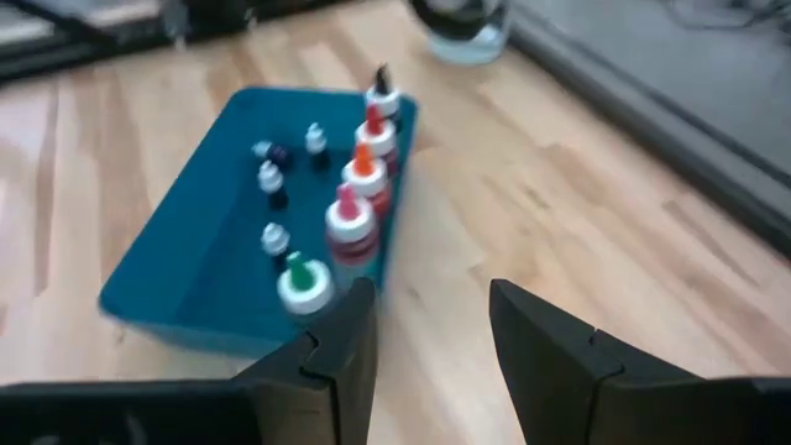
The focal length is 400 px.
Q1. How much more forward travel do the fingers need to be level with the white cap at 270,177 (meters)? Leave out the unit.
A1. 0.257

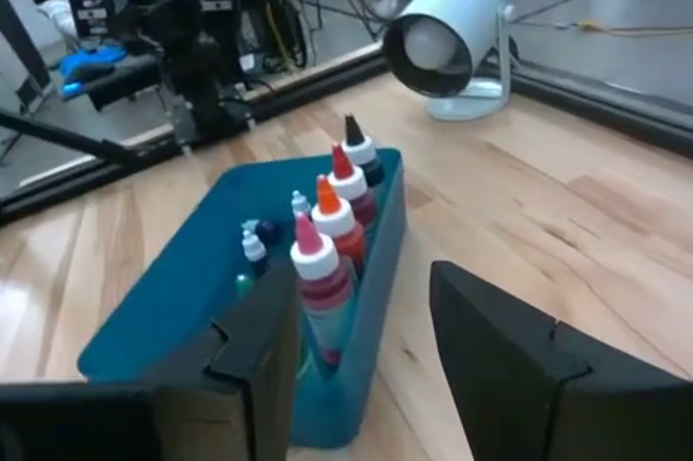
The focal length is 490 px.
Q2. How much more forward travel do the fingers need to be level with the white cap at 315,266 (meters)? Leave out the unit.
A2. 0.160

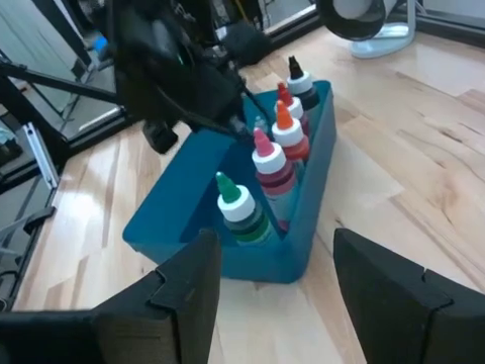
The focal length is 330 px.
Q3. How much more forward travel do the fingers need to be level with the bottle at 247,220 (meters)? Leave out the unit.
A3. 0.139

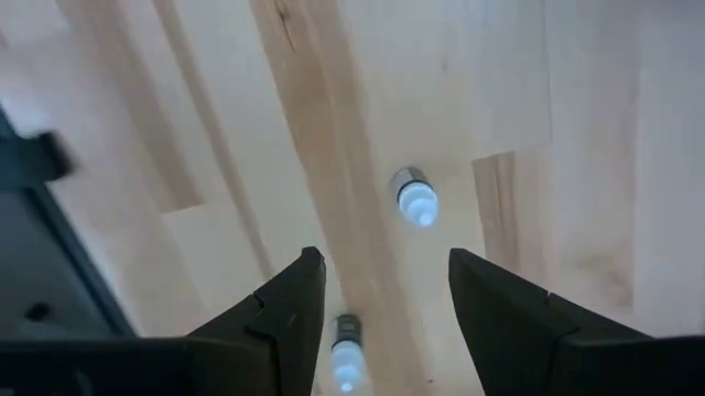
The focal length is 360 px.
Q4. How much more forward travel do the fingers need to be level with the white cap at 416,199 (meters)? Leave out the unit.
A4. 0.056

